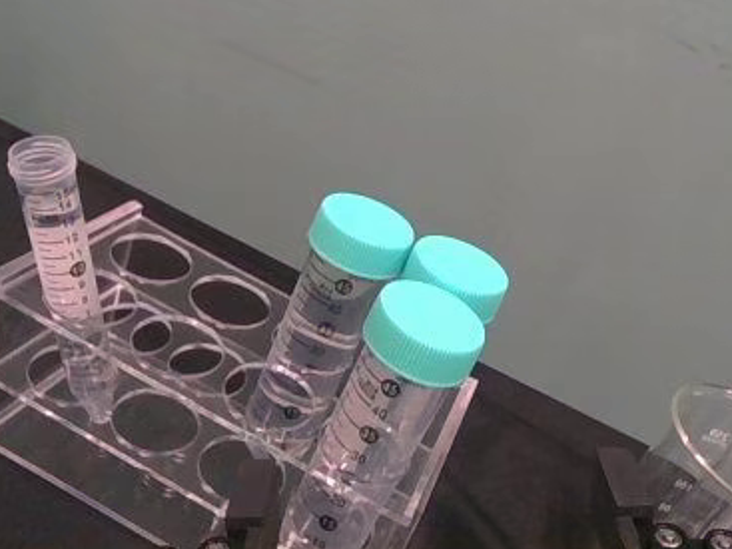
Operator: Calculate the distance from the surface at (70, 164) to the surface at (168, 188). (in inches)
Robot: About 27.2 inches.
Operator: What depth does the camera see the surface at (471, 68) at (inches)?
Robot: The camera is 28.7 inches from the surface at (471, 68).
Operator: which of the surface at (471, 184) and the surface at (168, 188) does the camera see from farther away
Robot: The more distant is the surface at (168, 188).
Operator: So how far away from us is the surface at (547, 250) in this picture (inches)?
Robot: 31.0 inches from the camera.
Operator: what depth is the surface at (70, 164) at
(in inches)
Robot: It's roughly 9.0 inches from the lens.
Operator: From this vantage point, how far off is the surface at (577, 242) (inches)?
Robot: It's about 30.4 inches away.
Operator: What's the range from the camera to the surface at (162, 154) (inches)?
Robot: Estimated at 34.8 inches.
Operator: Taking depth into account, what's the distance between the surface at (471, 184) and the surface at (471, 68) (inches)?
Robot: Looks like 4.6 inches.
